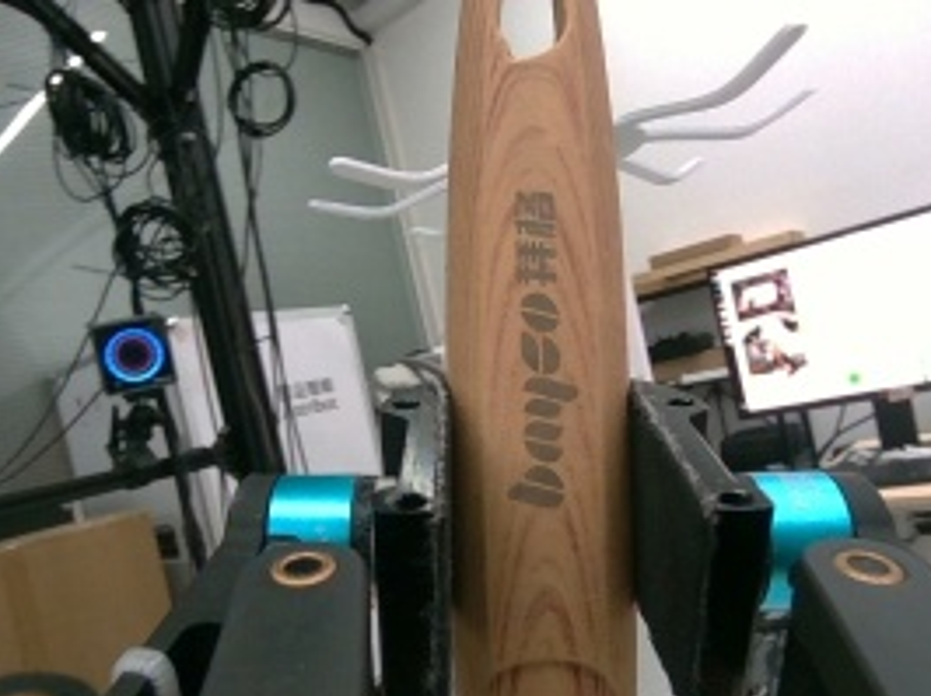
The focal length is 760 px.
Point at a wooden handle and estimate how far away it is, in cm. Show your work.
Position in the image: (537, 358)
Edge pixels: (458, 396), (626, 391)
Apparent span = √((626 - 458)² + (396 - 391)²) = 168 px
Physical span ≈ 2.1 cm
Depth = focal length · physical span / apparent span = 760 · 2.1 / 168 = 9.5 cm
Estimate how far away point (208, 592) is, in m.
0.074
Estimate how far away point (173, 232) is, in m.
1.428
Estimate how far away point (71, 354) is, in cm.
250.1
